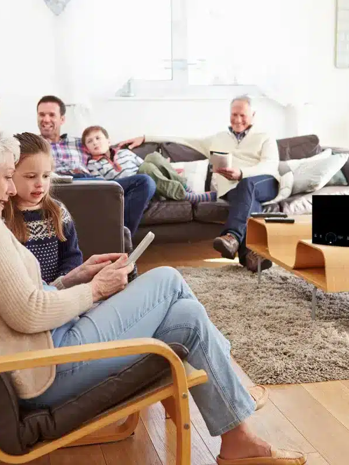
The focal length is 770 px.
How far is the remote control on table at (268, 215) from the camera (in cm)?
468.8
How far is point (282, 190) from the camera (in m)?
5.68
